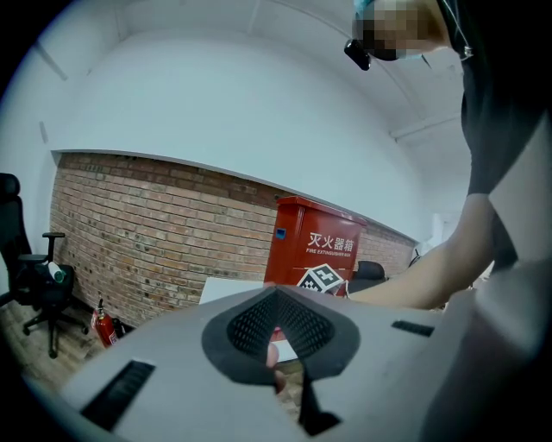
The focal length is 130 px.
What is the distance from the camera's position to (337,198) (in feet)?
3.205

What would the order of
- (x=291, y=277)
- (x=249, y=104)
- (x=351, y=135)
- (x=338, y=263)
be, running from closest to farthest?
(x=291, y=277), (x=338, y=263), (x=249, y=104), (x=351, y=135)

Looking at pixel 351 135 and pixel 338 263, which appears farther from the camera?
pixel 351 135

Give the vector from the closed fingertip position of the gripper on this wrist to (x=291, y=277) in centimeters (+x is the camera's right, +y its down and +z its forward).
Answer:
(4.1, 12.5, 28.6)

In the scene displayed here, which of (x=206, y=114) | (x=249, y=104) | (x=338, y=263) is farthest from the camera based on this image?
(x=249, y=104)

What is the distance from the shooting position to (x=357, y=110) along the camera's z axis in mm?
1072

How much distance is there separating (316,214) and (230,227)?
0.597 meters

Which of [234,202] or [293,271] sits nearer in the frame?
[293,271]

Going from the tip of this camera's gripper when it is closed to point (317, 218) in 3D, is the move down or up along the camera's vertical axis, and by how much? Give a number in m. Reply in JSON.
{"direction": "up", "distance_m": 0.062}

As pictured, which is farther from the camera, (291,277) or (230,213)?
(230,213)

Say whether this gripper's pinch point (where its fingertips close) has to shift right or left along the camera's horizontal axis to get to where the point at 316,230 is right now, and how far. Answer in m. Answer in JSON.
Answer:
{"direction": "right", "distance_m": 0.123}

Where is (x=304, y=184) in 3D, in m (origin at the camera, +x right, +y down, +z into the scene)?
(0.190, -0.257, 0.871)

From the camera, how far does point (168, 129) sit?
21.80 inches

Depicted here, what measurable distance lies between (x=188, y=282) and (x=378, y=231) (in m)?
1.977

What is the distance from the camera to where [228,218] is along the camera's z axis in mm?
820

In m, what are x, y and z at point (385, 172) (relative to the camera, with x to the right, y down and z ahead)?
(1.304, -0.588, 1.236)

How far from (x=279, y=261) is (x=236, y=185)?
0.600 m

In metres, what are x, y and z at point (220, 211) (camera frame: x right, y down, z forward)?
(-0.360, -0.062, 0.801)

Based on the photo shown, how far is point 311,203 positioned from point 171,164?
2.941 ft

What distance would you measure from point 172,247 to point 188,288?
0.993 feet

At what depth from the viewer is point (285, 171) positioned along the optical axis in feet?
2.694

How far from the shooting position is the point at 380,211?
1199 millimetres

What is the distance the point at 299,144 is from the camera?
2.773 feet

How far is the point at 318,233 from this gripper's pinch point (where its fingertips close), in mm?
341

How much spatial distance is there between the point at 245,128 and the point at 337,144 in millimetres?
765

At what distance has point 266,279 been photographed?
52.7 centimetres

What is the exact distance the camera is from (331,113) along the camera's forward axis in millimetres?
941
